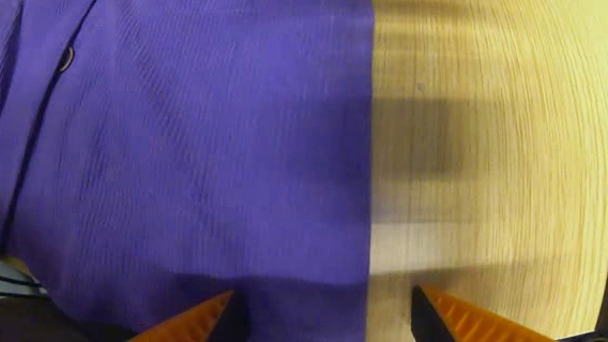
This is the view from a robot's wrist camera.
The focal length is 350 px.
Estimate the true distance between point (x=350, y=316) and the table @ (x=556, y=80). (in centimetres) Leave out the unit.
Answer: 16.8
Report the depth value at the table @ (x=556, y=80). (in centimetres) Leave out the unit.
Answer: 14.0
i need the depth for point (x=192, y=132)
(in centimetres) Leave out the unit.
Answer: 15.3
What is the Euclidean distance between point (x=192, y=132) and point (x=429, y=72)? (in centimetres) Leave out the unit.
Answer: 11.6
